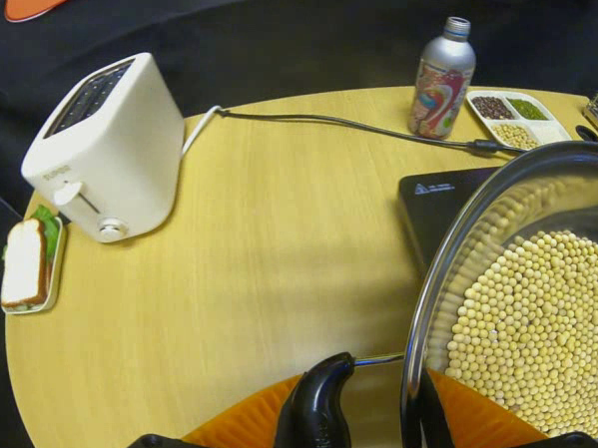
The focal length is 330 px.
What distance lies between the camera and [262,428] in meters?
0.090

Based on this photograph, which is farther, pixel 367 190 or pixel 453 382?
pixel 367 190

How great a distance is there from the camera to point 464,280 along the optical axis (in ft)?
0.492

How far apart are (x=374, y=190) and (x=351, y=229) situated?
0.192 ft

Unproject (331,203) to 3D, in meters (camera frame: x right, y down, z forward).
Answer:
(0.032, -0.024, 0.318)

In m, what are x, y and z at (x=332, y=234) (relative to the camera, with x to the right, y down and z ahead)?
(0.032, 0.012, 0.297)

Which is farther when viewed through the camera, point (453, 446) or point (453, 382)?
point (453, 382)

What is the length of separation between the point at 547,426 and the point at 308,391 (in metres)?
0.145

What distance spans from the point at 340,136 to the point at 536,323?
31.3 cm

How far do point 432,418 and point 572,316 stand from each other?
5.13 inches

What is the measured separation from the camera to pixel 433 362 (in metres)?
0.136

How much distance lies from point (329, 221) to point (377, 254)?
0.198ft

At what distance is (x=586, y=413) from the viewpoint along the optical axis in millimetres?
97

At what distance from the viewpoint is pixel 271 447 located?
0.077m

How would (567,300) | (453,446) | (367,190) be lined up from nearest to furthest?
1. (453,446)
2. (567,300)
3. (367,190)

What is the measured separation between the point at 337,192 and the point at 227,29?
30.9 centimetres

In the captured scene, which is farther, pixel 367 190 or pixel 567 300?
pixel 367 190

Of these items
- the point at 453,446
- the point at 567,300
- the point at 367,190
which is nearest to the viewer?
the point at 453,446

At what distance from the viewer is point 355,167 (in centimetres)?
34.1

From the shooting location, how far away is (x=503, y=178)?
0.376 ft

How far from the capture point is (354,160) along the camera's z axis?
13.67 inches

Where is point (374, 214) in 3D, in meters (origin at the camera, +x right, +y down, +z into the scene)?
(0.073, -0.011, 0.304)

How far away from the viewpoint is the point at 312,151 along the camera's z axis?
1.194 feet
